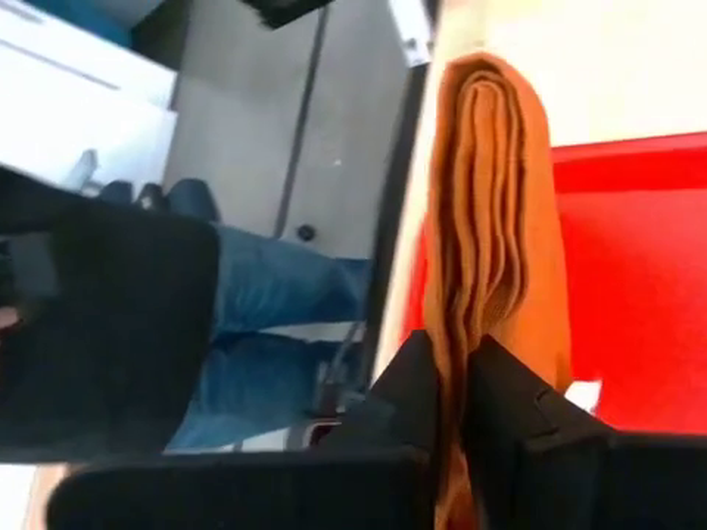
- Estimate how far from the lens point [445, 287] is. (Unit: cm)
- ~9.2cm.
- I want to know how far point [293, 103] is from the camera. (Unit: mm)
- ~1962mm.
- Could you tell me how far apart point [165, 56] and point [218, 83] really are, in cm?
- ~99.2cm.
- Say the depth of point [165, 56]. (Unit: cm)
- ~328.2cm.
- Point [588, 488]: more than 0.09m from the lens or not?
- No.
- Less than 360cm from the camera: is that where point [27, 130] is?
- Yes.
